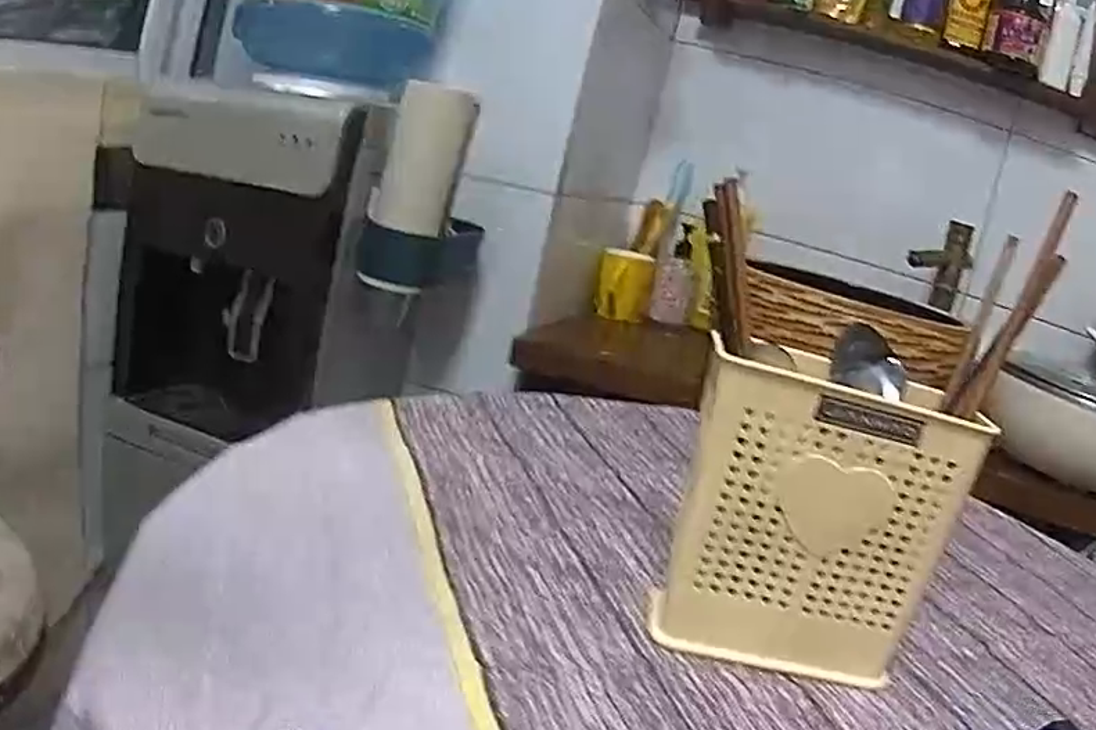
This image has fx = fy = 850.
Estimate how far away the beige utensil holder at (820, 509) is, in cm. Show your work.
Physical size ≈ 13.4 cm
Opposite edges: (686, 487), (942, 549)
Size in pixels = √((942 − 686)² + (549 − 487)²) = 263 px
Distance = focal length × physical size ÷ size in pixels = 850 × 13.4 ÷ 263 = 43.3 cm
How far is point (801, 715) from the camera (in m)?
0.40
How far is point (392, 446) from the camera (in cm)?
58.1
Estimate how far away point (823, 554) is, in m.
0.42
